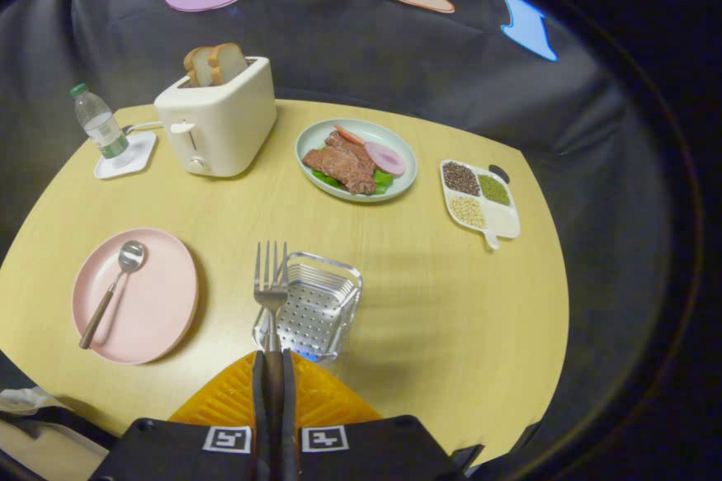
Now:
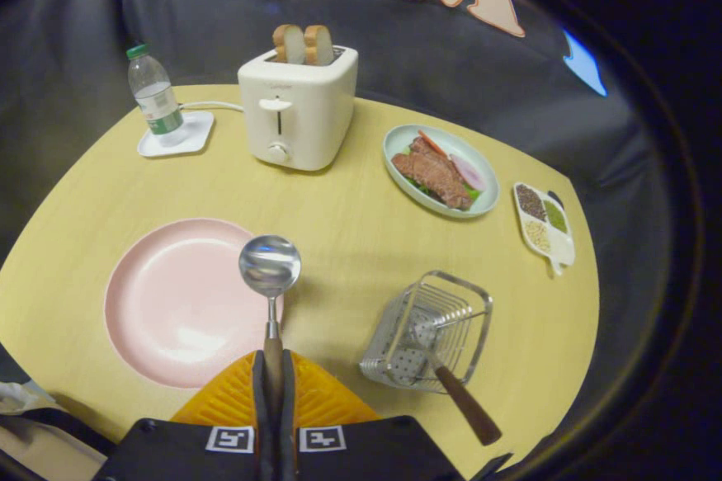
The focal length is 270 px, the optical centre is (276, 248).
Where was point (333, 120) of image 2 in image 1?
[239, 131]
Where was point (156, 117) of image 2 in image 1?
[103, 145]
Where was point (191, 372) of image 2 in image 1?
[139, 353]
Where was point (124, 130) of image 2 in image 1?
[83, 156]
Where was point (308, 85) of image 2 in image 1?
[203, 108]
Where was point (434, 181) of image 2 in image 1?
[339, 171]
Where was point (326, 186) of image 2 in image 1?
[244, 188]
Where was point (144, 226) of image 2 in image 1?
[101, 239]
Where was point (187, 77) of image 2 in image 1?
[137, 98]
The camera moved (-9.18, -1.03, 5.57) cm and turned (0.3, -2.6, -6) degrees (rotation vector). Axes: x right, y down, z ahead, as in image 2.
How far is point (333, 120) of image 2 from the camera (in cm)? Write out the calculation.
In image 1: (239, 131)
Lens distortion: too large to triangulate
Depth by eye ≈ 29.6 cm
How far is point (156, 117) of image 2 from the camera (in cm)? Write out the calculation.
In image 1: (103, 145)
Lens distortion: too large to triangulate
Depth by eye ≈ 36.8 cm
